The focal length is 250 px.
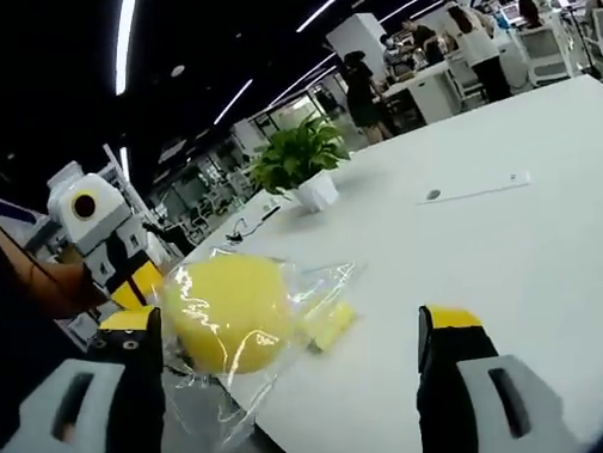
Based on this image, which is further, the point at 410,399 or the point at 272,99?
the point at 272,99

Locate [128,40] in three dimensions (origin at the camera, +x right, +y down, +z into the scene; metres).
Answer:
(-1.589, -1.664, 1.399)

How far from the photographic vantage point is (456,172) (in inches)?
21.64

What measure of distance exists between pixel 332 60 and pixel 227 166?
141.78 inches

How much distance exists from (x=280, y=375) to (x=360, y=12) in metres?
6.36

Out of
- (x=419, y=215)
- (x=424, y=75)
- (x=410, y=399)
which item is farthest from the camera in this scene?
(x=424, y=75)

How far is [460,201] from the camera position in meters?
0.46

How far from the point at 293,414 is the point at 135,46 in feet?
10.50

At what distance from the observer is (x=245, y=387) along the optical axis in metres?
0.40

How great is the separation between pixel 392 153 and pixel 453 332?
3.214 feet

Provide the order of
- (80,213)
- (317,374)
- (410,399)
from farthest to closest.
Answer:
(317,374), (410,399), (80,213)

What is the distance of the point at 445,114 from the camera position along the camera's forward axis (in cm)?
249.4

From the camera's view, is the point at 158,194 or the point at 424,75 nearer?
the point at 424,75

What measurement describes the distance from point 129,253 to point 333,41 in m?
6.24

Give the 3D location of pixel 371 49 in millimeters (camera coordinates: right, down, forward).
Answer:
(1602, -3788, 4324)

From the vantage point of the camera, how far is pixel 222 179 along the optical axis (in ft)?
17.73

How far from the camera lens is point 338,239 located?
2.208ft

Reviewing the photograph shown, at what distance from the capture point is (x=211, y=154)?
5181 mm

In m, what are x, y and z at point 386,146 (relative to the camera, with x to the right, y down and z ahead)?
(0.392, -0.358, 1.062)

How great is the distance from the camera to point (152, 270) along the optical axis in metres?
0.17

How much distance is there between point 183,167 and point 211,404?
5813 millimetres

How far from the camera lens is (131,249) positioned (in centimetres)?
18.5
